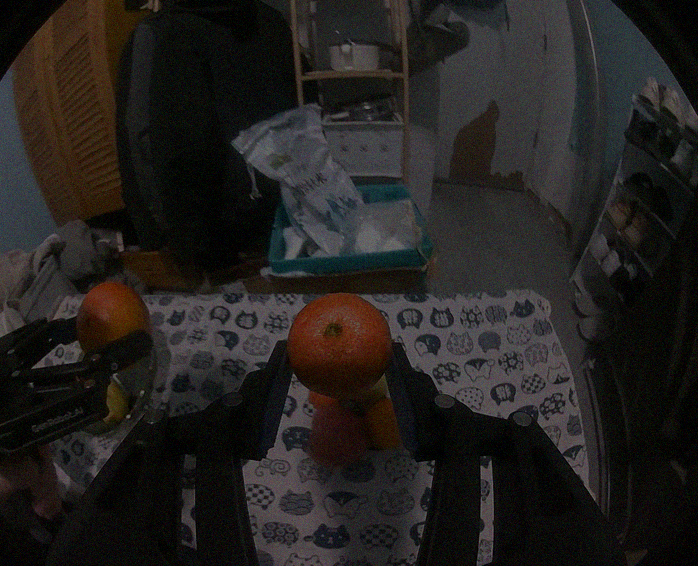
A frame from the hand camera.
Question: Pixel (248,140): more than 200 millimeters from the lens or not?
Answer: Yes.

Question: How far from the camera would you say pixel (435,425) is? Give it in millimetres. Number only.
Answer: 67

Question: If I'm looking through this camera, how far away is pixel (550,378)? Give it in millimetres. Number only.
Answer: 297

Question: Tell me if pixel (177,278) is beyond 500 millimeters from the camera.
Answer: Yes.

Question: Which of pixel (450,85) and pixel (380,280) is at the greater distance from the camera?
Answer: pixel (450,85)

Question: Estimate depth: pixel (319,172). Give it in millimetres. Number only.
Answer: 613

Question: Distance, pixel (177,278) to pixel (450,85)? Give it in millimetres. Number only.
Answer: 1620

